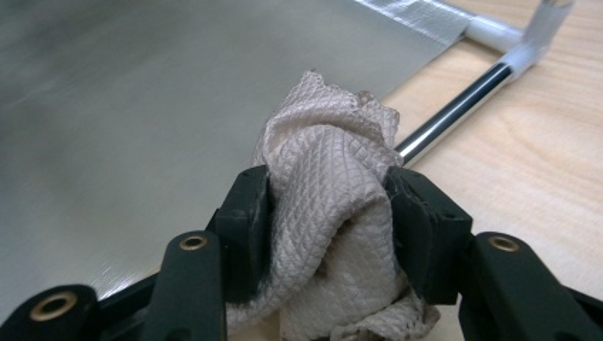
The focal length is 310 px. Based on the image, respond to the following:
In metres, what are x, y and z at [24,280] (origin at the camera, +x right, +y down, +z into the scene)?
(-0.110, 0.044, 0.122)

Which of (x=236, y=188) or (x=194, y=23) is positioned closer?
(x=236, y=188)

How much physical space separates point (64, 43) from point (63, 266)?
169mm

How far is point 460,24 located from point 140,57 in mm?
190

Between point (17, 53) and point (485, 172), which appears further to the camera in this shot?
point (17, 53)

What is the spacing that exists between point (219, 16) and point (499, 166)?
7.35 inches

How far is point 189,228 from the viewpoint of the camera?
0.125m

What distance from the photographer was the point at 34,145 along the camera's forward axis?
0.530ft

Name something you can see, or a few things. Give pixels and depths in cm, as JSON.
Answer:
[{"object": "white corner joint", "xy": [499, 31], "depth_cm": 15.4}, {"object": "pale wooden table", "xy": [541, 162], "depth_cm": 12.1}, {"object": "shiny silver sheet", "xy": [144, 107], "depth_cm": 16.7}, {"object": "chrome frame bar", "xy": [457, 115], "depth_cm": 13.1}]

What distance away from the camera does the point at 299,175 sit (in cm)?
8.3

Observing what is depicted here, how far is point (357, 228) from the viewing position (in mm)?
72

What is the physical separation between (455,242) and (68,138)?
185 millimetres

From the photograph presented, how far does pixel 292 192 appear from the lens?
0.265 ft

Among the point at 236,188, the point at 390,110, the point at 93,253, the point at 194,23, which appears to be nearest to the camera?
the point at 236,188

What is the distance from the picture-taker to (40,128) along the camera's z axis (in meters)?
0.168

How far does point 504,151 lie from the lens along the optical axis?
0.125 meters

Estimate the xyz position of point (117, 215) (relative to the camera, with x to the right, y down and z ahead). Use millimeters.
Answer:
(-79, 19, 132)

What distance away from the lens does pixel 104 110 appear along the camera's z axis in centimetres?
16.9
